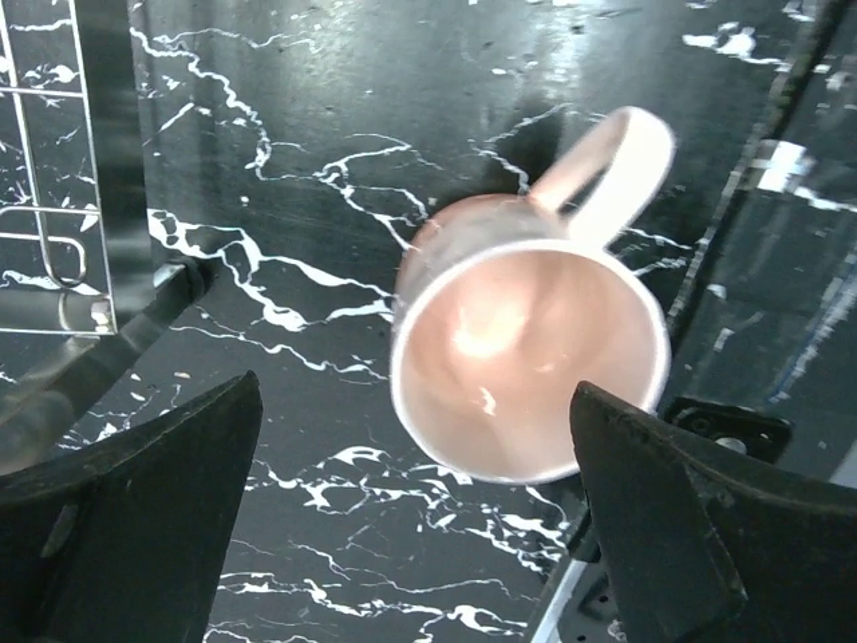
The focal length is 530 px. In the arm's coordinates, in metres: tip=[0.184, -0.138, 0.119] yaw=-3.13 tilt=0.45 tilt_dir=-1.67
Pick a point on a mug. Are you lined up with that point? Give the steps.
Mug: at (516, 308)
Spot straight below the gripper: (410, 365)
Error right in the image ≈ 0.053 m
Error up in the image ≈ -0.018 m (measured parallel to the ground, though from here the point appears above the landing spot)
Image right, in the arm's axes = (cos(yaw), sin(yaw)) = (cos(-3.13), sin(-3.13)) = (-1.000, -0.012)
Image up, in the arm's axes = (-sin(yaw), cos(yaw)) = (0.012, -1.000)
Move = error right · image right + error up · image up = 0.053 · (-1.000, -0.012) + (-0.018) · (0.012, -1.000) = (-0.053, 0.017) m
New position = tip + move = (0.184, -0.138) + (-0.053, 0.017) = (0.131, -0.121) m
Distance to move = √((-0.053)² + 0.017²) = 0.056 m
Lined up (within 0.02 m)? 0.056 ≥ 0.02, so no
